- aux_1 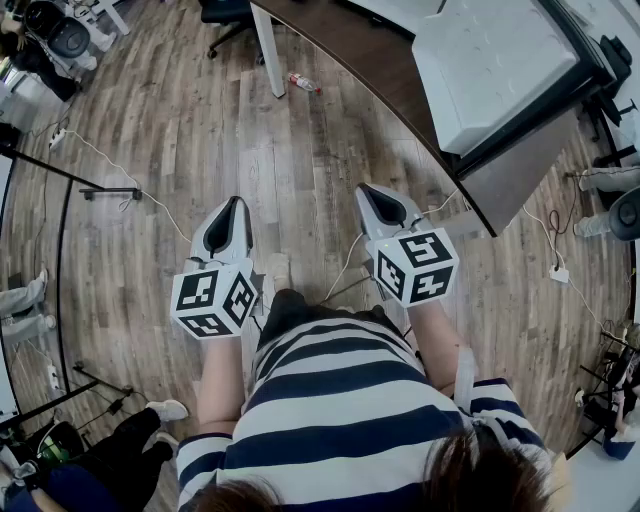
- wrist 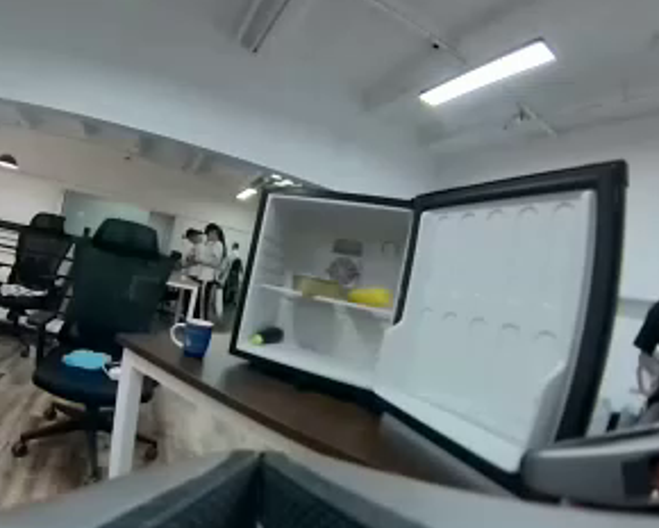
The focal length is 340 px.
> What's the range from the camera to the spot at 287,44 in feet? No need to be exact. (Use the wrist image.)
11 feet
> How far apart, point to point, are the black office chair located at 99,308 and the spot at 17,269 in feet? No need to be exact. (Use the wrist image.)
6 feet
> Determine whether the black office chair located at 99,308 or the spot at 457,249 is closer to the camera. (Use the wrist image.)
the spot at 457,249
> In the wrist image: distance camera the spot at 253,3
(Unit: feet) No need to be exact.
9 feet
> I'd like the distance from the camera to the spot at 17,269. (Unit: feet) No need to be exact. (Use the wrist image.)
7 feet
